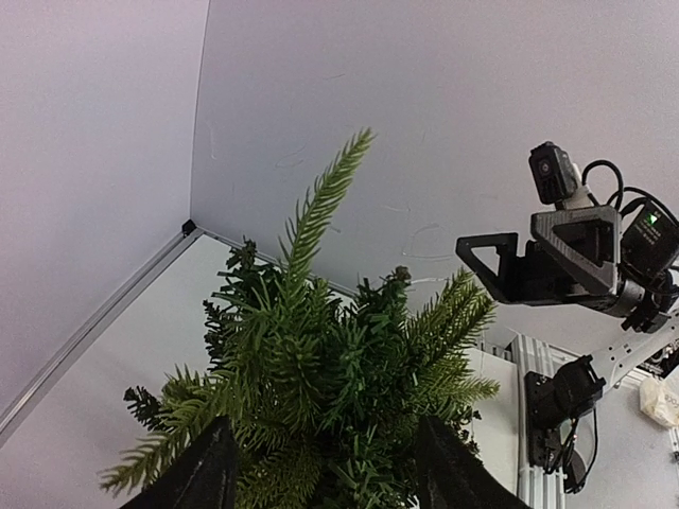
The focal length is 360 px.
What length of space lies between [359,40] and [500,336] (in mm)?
627

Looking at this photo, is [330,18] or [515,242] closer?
[515,242]

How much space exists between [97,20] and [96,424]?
0.516 m

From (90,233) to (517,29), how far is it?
0.690 meters

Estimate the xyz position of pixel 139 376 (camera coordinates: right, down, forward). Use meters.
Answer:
(-0.274, 0.186, 0.453)

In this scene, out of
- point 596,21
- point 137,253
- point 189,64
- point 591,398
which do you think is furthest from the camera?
point 137,253

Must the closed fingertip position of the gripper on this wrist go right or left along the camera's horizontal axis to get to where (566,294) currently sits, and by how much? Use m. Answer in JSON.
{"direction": "right", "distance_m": 0.195}

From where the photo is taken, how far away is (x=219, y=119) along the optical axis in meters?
0.605

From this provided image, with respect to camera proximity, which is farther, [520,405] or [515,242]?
[520,405]

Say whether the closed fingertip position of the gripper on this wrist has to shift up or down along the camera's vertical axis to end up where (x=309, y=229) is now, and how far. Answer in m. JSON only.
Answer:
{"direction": "up", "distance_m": 0.059}

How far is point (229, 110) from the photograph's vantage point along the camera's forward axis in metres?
0.591

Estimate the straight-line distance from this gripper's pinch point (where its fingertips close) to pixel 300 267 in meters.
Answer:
0.057

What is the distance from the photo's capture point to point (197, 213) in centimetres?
73.9

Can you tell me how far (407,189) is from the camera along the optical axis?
0.582m

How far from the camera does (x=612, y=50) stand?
35.9cm

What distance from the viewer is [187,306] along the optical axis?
57.4cm

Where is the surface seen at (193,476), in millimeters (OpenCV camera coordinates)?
(-28, 48, 62)

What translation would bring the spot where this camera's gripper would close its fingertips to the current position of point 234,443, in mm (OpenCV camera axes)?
(-27, 3, -1)

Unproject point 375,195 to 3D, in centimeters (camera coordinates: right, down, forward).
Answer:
(7.8, -9.0, 60.5)

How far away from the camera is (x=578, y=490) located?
42.0 cm

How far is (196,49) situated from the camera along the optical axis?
52.4 centimetres

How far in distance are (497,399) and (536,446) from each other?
119 mm

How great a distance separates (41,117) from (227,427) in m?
0.424

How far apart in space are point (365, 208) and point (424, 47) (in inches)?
11.32

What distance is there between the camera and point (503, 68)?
43.4cm

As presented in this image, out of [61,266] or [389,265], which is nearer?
[61,266]

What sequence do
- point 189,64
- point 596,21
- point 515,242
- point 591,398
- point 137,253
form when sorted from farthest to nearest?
1. point 137,253
2. point 189,64
3. point 591,398
4. point 596,21
5. point 515,242
